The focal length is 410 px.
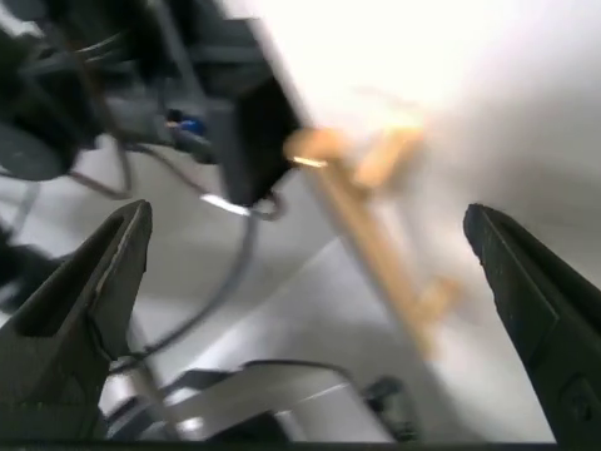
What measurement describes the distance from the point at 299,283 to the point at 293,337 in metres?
0.120

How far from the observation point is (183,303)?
825 millimetres

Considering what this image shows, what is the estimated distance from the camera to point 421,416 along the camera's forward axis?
2.264ft

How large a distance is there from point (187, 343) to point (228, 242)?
0.286 metres

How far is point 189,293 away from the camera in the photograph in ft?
2.686

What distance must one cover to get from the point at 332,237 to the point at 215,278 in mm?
277

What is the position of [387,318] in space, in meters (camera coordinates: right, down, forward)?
(0.166, 0.180, 0.793)

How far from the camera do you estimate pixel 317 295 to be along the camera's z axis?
0.881 meters

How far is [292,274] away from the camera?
0.931 m

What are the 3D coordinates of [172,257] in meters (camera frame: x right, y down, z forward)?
(-0.237, 0.059, 0.742)

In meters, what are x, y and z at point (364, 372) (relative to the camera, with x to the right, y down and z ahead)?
(0.117, 0.270, 0.754)

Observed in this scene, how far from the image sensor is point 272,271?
2.946 ft

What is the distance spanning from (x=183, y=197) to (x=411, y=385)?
0.511 meters

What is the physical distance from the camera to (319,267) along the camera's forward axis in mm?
911

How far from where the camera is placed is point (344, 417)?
51.1 centimetres

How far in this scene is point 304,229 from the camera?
0.874m

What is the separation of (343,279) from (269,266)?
161 millimetres
